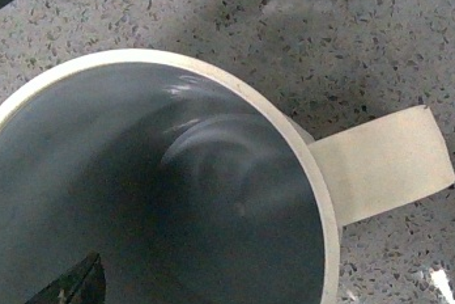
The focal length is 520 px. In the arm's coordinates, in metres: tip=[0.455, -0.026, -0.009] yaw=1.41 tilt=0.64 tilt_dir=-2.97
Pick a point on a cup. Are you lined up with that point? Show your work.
Cup: pixel (242, 287)
Going straight down, the gripper lands at: (308, 266)
Error right in the picture ≈ -0.039 m
Error up in the picture ≈ -0.024 m
Picture right, in the arm's axes = (cos(yaw), sin(yaw)) = (cos(1.41), sin(1.41)) = (0.160, 0.987)
Picture up, in the arm's axes = (-sin(yaw), cos(yaw)) = (-0.987, 0.160)
Move = error right · picture right + error up · picture up = -0.039 · (0.160, 0.987) + (-0.024) · (-0.987, 0.160) = (0.017, -0.042) m
Goal = tip + move = (0.455, -0.026) + (0.017, -0.042) = (0.472, -0.068) m
Length of the move = √(0.017² + (-0.042)²) = 0.045 m
Lined up (within 0.02 m)? 0.045 ≥ 0.02, so no
